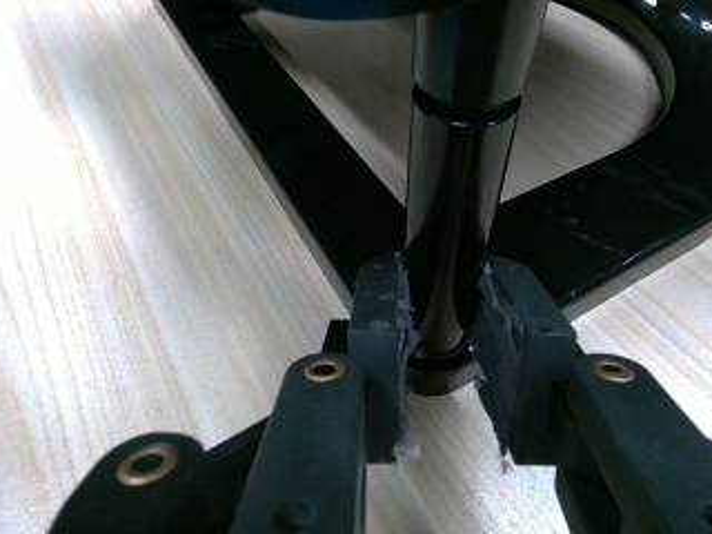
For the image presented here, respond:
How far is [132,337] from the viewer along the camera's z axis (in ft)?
0.448

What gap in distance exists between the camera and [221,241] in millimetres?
157

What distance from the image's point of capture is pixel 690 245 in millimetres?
140

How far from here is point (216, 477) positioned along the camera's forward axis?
0.063m

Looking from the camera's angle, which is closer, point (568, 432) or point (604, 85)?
point (568, 432)

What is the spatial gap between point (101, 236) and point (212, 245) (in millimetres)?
37

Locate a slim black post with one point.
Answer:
(461, 167)

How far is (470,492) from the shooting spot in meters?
0.104

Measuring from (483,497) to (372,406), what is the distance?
49mm

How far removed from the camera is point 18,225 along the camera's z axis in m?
0.167

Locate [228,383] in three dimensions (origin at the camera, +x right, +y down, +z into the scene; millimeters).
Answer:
(-32, 30, 125)

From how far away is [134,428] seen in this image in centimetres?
12.0

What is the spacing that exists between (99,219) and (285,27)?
0.461ft

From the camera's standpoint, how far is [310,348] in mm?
130

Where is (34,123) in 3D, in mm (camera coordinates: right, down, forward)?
(-127, -57, 204)

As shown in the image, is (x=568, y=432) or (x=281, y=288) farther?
(x=281, y=288)

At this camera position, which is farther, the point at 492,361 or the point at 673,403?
the point at 492,361

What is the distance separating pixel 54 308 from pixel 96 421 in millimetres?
41
